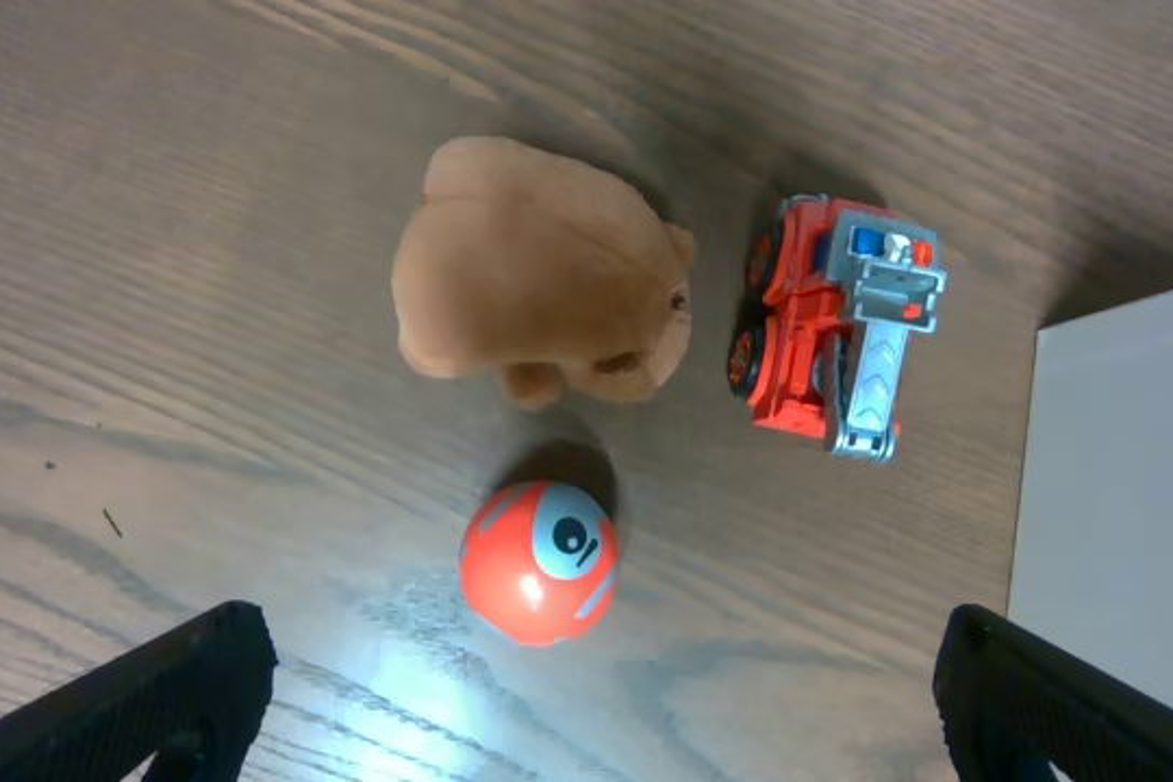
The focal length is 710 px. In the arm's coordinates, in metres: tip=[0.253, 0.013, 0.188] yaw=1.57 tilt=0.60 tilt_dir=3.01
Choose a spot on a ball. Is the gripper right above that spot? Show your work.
Ball: pixel (539, 563)
Spot straight below the gripper: (552, 550)
Gap right in the image ~ -0.004 m
Gap up in the image ~ -0.004 m
Image right, in the arm's axes = (cos(yaw), sin(yaw)) = (cos(1.57), sin(1.57)) = (0.001, 1.000)
Image up, in the arm's axes = (-sin(yaw), cos(yaw)) = (-1.000, 0.001)
Move = gap right * image right + gap up * image up = -0.004 * (0.001, 1.000) + (-0.004) * (-1.000, 0.001) = (0.004, -0.004) m
Target = tip + move = (0.253, 0.013) + (0.004, -0.004) = (0.257, 0.009) m
Length of the move = sqrt(0.004**2 + (-0.004)**2) = 0.006 m
Lined up (within 0.02 m)? 0.006 < 0.02, so yes
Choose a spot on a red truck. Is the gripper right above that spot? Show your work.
Red truck: pixel (839, 326)
Spot straight below the gripper: (552, 550)
Gap right in the image ~ 0.098 m
Gap up in the image ~ 0.077 m
Image right, in the arm's axes = (cos(yaw), sin(yaw)) = (cos(1.57), sin(1.57)) = (0.001, 1.000)
Image up, in the arm's axes = (-sin(yaw), cos(yaw)) = (-1.000, 0.001)
Move = gap right * image right + gap up * image up = 0.098 * (0.001, 1.000) + 0.077 * (-1.000, 0.001) = (-0.077, 0.098) m
Target = tip + move = (0.253, 0.013) + (-0.077, 0.098) = (0.176, 0.111) m
Length of the move = sqrt((-0.077)**2 + 0.098**2) = 0.125 m
Lined up (within 0.02 m)? 0.125 >= 0.02, so no
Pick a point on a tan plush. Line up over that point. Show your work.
Tan plush: pixel (535, 270)
Spot straight below the gripper: (552, 550)
Gap right in the image ~ -0.007 m
Gap up in the image ~ 0.087 m
Image right, in the arm's axes = (cos(yaw), sin(yaw)) = (cos(1.57), sin(1.57)) = (0.001, 1.000)
Image up, in the arm's axes = (-sin(yaw), cos(yaw)) = (-1.000, 0.001)
Move = gap right * image right + gap up * image up = -0.007 * (0.001, 1.000) + 0.087 * (-1.000, 0.001) = (-0.087, -0.007) m
Target = tip + move = (0.253, 0.013) + (-0.087, -0.007) = (0.166, 0.006) m
Length of the move = sqrt((-0.087)**2 + (-0.007)**2) = 0.087 m
Lined up before the move (within 0.02 m)? 0.087 >= 0.02, so no
